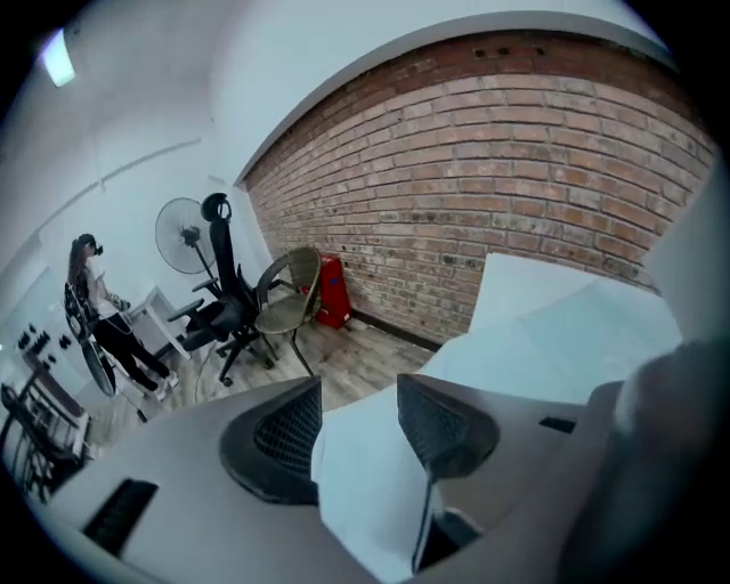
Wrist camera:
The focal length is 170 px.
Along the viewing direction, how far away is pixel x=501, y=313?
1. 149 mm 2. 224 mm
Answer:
2
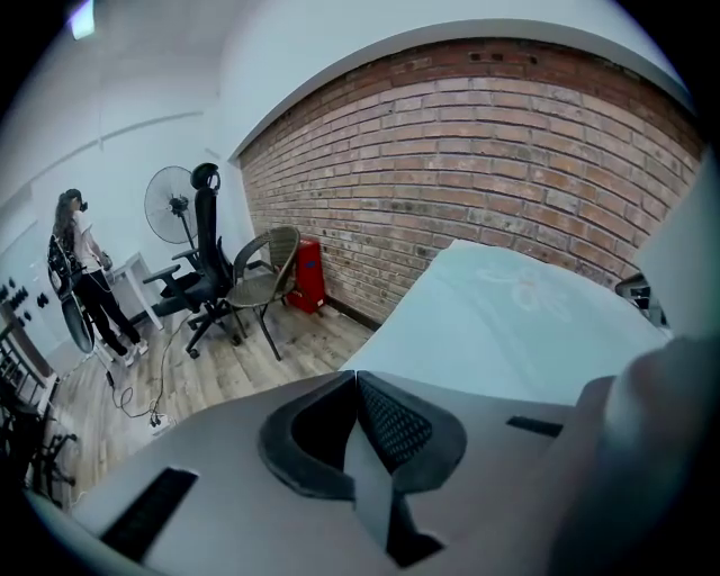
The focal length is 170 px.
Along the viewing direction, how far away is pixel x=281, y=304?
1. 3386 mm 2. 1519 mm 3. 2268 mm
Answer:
2
